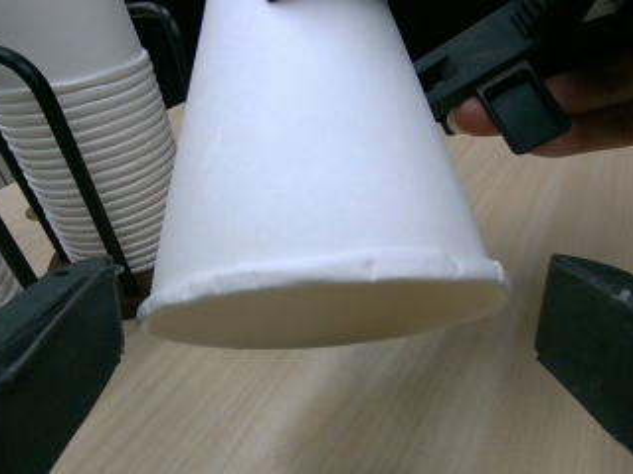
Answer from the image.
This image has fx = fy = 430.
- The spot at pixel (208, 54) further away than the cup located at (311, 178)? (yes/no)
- Yes.
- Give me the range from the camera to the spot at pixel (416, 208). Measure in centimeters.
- 7 centimeters.
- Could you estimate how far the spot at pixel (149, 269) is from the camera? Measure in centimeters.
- 22 centimeters.
